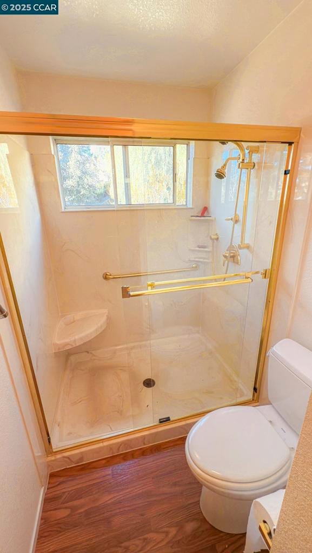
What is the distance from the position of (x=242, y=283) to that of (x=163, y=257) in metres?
0.67

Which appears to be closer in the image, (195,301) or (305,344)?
(305,344)

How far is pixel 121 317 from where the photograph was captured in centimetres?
224

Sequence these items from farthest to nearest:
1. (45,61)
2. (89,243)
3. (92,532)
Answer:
(89,243), (45,61), (92,532)

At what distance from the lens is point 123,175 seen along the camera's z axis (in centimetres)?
166

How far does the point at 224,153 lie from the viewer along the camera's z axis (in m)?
1.55

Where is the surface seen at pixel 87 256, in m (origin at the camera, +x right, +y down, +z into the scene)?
(-0.61, -0.17, 2.03)

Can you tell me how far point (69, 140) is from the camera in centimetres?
172

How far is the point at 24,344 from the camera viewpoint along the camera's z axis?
1144 millimetres

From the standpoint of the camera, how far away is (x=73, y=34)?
4.03 feet

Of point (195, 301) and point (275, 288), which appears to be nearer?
point (275, 288)

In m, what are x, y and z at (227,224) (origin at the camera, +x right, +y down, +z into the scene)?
(0.57, -0.41, 1.84)

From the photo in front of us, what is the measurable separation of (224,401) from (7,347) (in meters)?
1.47

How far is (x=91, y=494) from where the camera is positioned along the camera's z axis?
1.22m

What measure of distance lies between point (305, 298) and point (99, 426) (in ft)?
4.87

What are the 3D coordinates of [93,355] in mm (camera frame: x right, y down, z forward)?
(-599, 756, 2195)

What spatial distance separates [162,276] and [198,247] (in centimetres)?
45

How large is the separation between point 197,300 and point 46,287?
4.28 feet

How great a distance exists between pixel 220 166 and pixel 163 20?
0.83 metres

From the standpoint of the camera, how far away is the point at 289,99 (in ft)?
3.90

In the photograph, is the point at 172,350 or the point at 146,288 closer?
the point at 146,288

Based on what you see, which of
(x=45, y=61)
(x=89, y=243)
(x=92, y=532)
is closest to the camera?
(x=92, y=532)

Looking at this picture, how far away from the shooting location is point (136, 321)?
1.88 m
